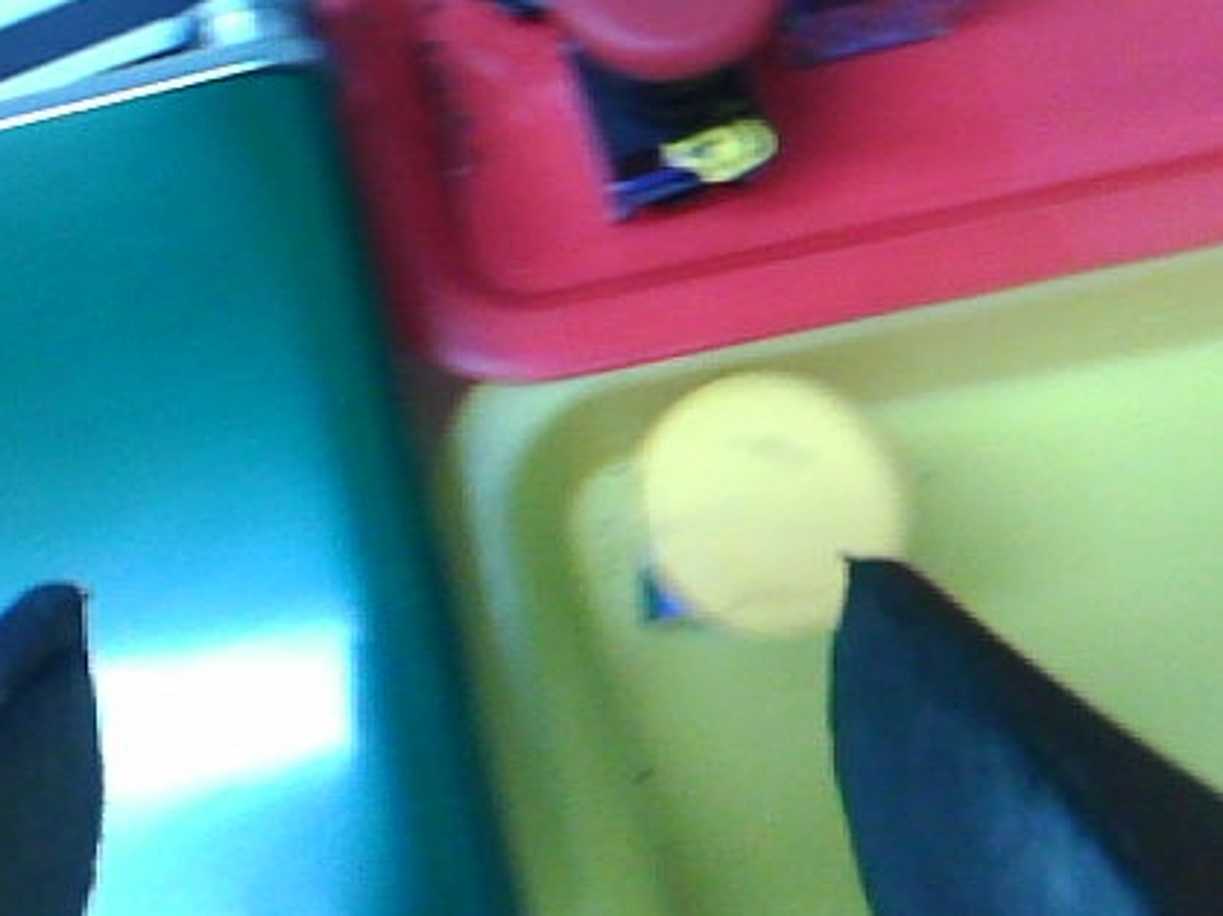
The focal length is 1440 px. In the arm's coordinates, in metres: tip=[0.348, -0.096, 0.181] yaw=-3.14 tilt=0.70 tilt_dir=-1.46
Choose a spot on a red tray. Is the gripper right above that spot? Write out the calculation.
Red tray: pixel (1168, 80)
Going straight down, the gripper lands at: (563, 739)
Offset right in the image ≈ 0.126 m
Offset up in the image ≈ 0.125 m
Image right, in the arm's axes = (cos(yaw), sin(yaw)) = (cos(-3.14), sin(-3.14)) = (-1.000, -0.002)
Image up, in the arm's axes = (-sin(yaw), cos(yaw)) = (0.002, -1.000)
Move = offset right × image right + offset up × image up = 0.126 × (-1.000, -0.002) + 0.125 × (0.002, -1.000) = (-0.126, -0.125) m
Target = tip + move = (0.348, -0.096) + (-0.126, -0.125) = (0.222, -0.221) m
Length of the move = √((-0.126)² + (-0.125)²) = 0.177 m
Lined up (within 0.02 m)? 0.177 ≥ 0.02, so no
